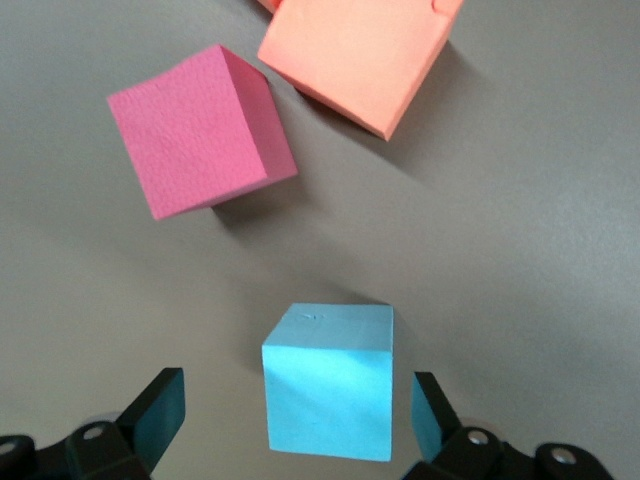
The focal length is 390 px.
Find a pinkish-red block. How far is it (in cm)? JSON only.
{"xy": [201, 127], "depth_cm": 16.9}
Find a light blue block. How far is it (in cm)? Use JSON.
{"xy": [327, 354], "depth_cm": 17.6}
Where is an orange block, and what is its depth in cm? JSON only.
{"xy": [361, 55], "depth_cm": 14.9}
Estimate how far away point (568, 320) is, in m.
0.213
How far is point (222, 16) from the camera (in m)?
0.213
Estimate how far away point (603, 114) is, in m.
0.190
